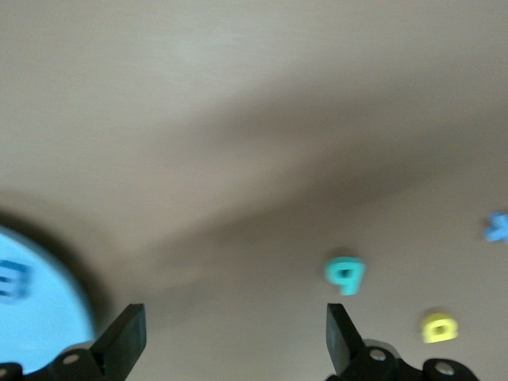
To face the blue plate at <40, 310> head-on, the hand should translate 17 cm left and 4 cm down.
In camera coordinates, the blue plate at <40, 310> has a depth of 26 cm.
